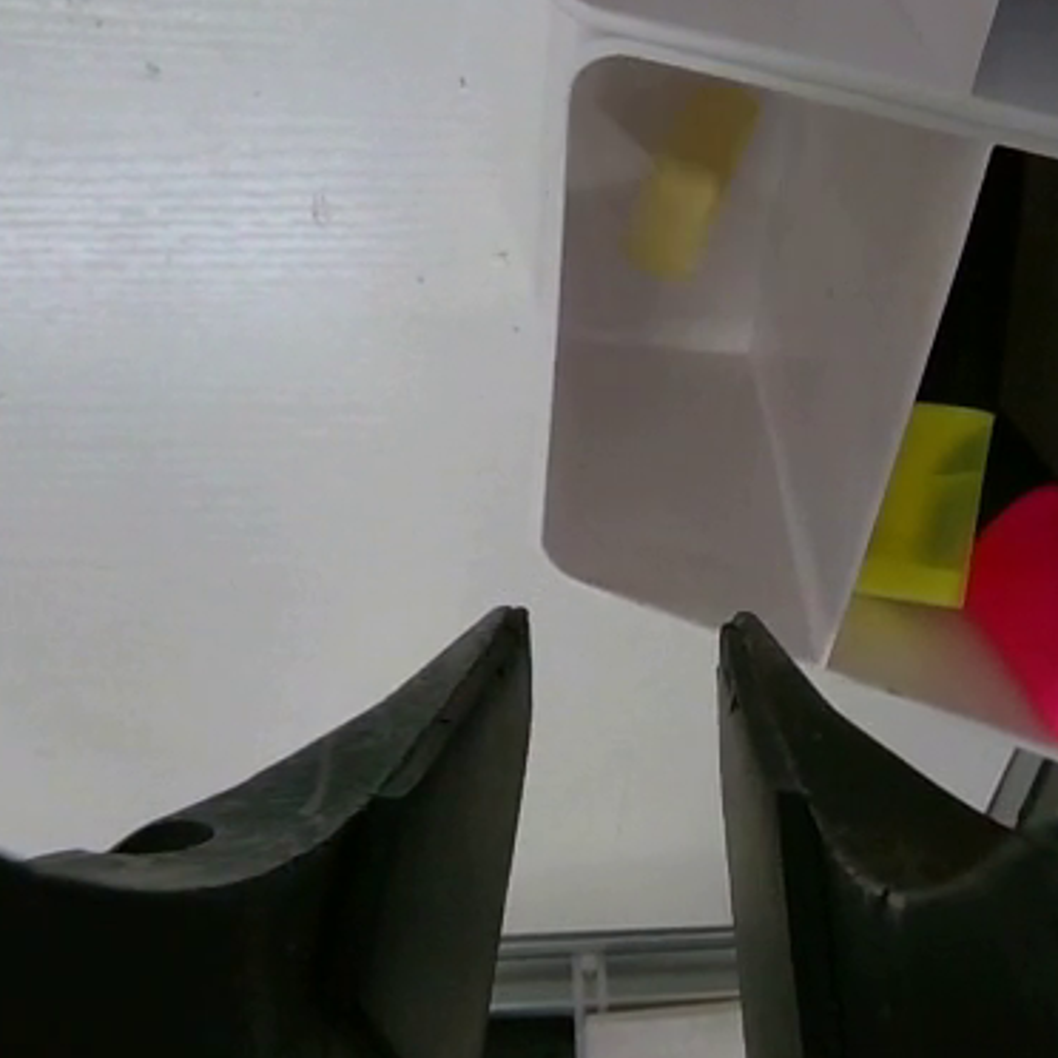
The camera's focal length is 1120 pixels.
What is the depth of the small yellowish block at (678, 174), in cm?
21.9
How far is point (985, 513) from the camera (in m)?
0.185
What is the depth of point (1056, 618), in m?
0.172
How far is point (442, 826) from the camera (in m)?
0.102
